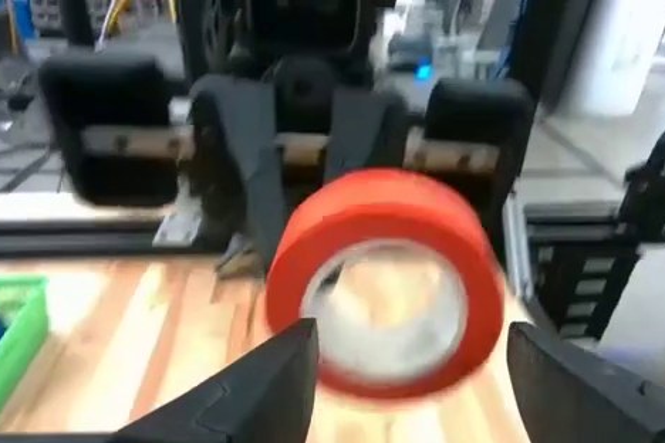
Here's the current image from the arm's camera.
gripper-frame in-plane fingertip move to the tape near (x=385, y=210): Left 7mm / up 30mm.
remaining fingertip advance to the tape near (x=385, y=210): 6mm.
